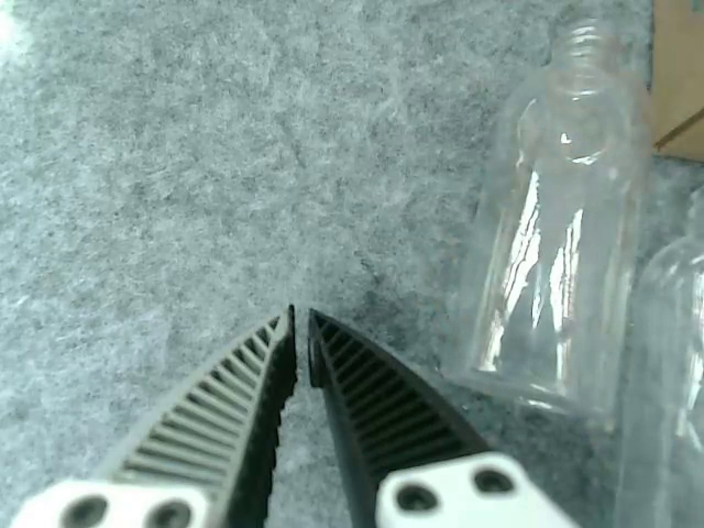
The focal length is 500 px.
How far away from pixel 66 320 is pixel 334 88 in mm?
113

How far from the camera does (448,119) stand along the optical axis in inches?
6.46

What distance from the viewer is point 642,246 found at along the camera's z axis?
0.503ft

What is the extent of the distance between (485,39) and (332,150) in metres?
0.07

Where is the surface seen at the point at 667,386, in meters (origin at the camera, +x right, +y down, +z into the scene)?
(0.089, 0.033, 0.141)

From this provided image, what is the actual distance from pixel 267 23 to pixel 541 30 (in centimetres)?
9.4

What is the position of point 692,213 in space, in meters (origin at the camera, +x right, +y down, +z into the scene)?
(0.106, -0.017, 0.154)

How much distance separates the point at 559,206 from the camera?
151mm

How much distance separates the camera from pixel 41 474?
0.14 meters

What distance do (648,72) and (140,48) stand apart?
172 millimetres

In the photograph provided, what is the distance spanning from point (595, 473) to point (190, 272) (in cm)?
13.3

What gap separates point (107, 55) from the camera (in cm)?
16.9

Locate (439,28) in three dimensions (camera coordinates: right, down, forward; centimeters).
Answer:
(3.0, -8.3, 17.1)

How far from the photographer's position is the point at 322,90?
0.17 m

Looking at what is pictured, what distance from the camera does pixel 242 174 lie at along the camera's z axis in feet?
0.53

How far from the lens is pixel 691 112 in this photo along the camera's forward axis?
157mm

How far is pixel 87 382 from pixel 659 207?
18.3 cm

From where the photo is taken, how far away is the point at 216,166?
0.16 metres
